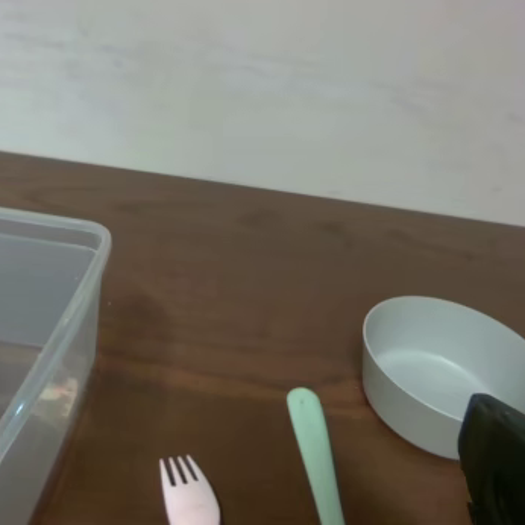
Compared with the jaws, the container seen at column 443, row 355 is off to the right.
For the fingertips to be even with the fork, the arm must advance 10.3 centimetres.
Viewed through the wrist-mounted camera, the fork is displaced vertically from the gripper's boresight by 14.6 centimetres down.
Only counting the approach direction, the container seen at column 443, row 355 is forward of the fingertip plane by 23.0 centimetres.
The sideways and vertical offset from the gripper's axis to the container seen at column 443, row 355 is 16.6 centimetres right and 15.2 centimetres down.
